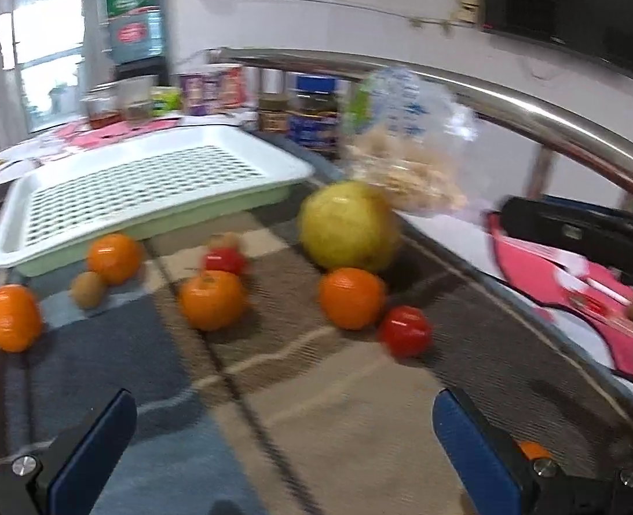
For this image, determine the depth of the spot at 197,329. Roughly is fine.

That's 21 cm.

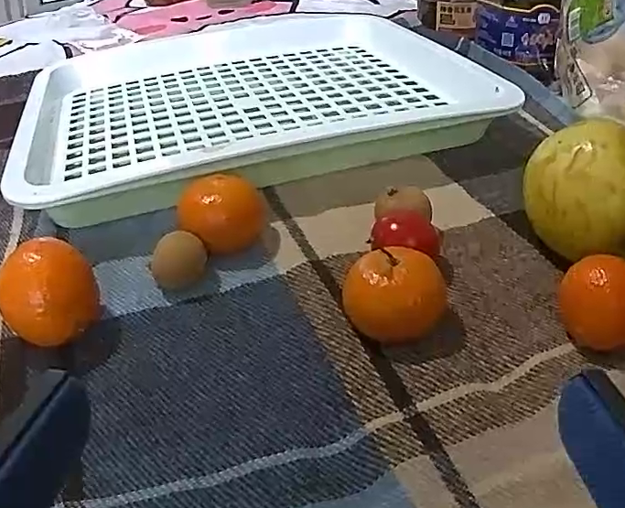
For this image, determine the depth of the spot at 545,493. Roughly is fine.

That's 16 cm.

